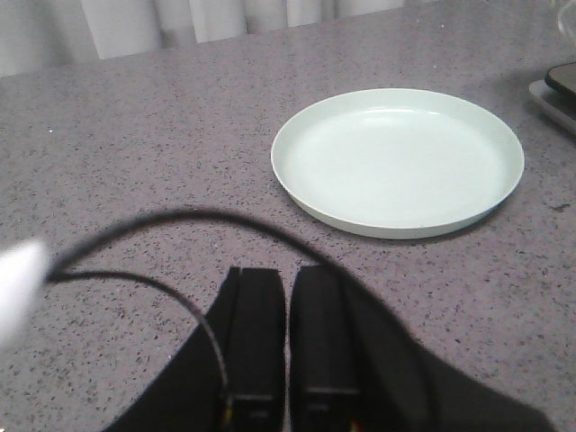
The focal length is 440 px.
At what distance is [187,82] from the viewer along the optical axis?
508 millimetres

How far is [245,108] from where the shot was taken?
44.8 centimetres

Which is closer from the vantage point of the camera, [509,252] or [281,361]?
[281,361]

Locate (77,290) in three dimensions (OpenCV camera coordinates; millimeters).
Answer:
(-134, 60, 282)

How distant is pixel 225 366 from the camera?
0.073m

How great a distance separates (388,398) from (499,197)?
10.31 inches

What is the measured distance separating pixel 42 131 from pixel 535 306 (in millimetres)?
452

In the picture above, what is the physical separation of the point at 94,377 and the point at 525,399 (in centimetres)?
21.4

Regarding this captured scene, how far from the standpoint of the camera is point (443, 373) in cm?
6.8

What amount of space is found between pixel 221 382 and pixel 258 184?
0.923 feet

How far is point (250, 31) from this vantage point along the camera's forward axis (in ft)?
2.106

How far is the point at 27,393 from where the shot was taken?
0.231 m

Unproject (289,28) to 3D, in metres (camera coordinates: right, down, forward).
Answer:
(0.001, -0.233, 0.616)

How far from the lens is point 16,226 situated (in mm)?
337

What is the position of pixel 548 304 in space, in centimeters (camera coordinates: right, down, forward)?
(14.2, 5.9, 24.3)

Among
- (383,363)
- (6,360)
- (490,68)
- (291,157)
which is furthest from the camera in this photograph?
(490,68)

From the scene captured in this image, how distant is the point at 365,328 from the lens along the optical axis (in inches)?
3.11

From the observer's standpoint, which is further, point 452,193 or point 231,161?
point 231,161

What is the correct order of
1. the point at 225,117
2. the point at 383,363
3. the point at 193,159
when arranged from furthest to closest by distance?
the point at 225,117 → the point at 193,159 → the point at 383,363

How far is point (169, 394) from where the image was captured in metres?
0.065

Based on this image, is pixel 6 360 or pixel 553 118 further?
pixel 553 118

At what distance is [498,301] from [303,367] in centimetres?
20.8

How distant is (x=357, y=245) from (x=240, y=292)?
0.201 m
